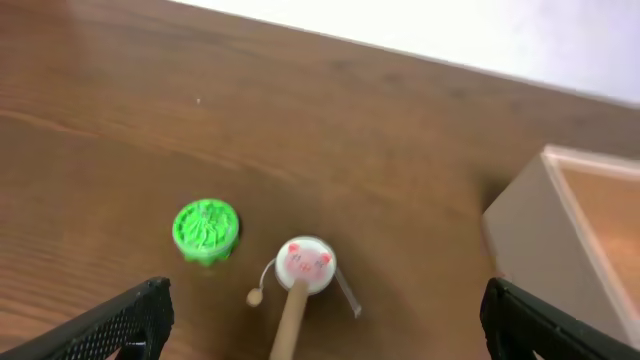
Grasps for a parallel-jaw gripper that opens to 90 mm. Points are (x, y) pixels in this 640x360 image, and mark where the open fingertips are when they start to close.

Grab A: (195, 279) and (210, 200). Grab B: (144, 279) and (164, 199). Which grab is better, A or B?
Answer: A

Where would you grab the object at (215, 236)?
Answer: [[162, 248], [250, 226]]

